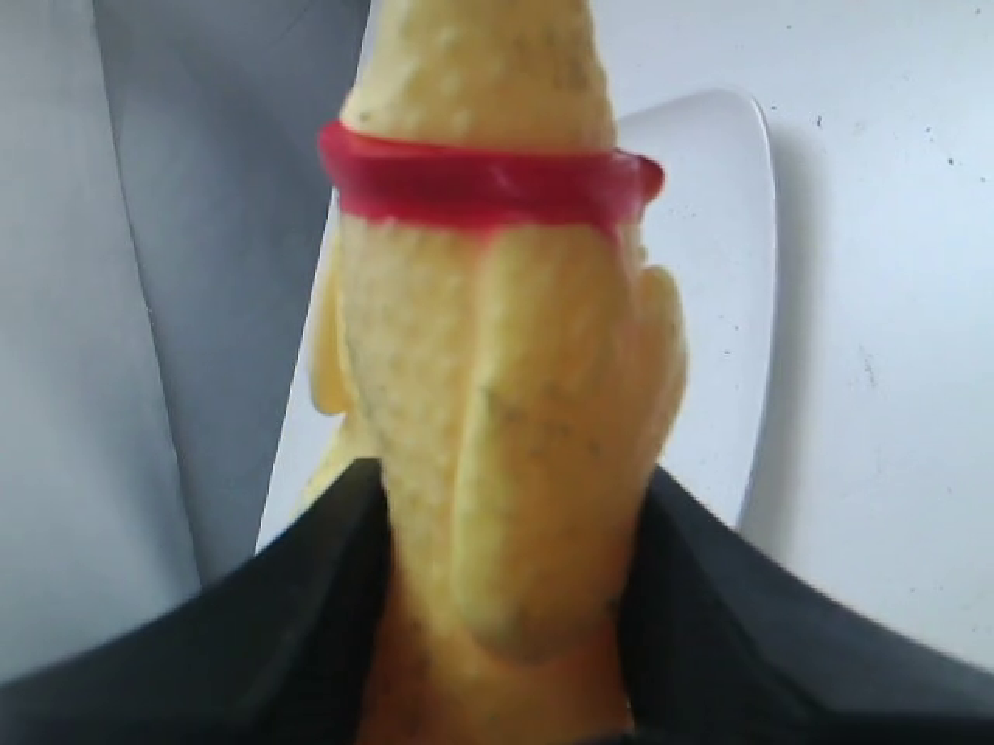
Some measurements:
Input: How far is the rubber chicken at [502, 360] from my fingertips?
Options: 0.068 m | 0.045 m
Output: 0.045 m
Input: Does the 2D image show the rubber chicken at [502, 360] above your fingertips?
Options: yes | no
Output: yes
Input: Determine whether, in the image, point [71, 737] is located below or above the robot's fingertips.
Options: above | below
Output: below
